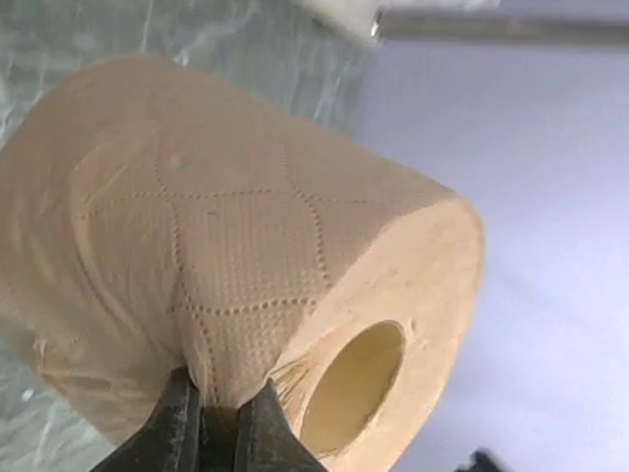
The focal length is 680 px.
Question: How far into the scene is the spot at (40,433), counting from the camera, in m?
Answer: Depth: 0.436 m.

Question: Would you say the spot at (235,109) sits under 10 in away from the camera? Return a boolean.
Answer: True

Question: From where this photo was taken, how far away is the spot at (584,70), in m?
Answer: Close to 0.772 m.

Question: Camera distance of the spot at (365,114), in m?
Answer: It's about 0.877 m away.

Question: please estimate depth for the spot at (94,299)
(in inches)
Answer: Roughly 5.5 in from the viewpoint.

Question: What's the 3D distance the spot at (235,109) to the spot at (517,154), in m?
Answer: ~0.688 m

